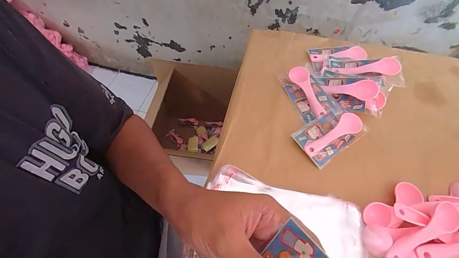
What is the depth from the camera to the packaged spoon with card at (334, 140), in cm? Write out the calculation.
Edge pixels: (305, 153), (355, 114)
Physical size parallel to the image plane: about 10.4 cm
Apparent size = sqrt((355 - 305)^2 + (153 - 114)^2) = 63 px
Focal length: about 220 px
Depth = focal length * physical size / apparent size = 220 * 10.4 / 63 = 36.3 cm
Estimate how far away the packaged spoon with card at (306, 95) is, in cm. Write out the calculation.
Edge pixels: (292, 68), (321, 116)
Physical size parallel to the image plane: about 10.1 cm
Apparent size = sqrt((321 - 292)^2 + (116 - 68)^2) = 56 px
Depth = focal length * physical size / apparent size = 220 * 10.1 / 56 = 39.7 cm
